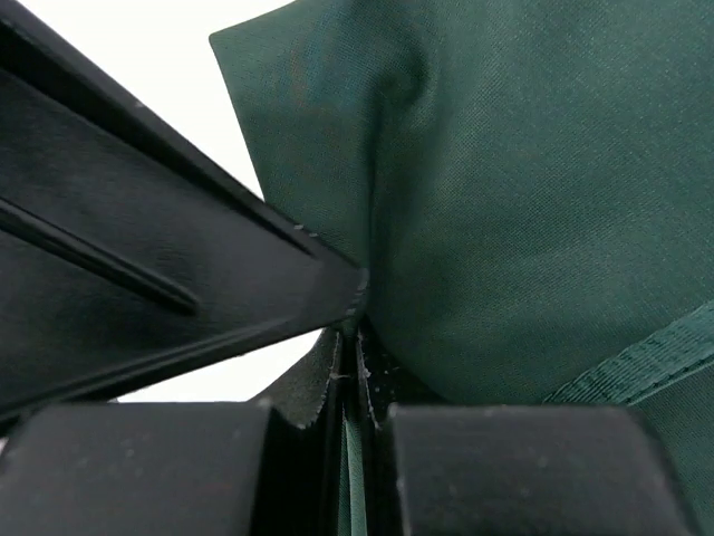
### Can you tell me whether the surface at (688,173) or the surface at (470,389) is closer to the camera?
the surface at (688,173)

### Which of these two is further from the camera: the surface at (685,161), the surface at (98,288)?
the surface at (685,161)

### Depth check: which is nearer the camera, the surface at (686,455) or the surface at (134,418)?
the surface at (134,418)

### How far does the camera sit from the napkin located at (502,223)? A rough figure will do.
roughly 11 cm

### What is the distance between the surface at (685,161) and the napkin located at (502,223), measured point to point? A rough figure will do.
roughly 4 cm

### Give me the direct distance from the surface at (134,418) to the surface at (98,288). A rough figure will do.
roughly 4 cm

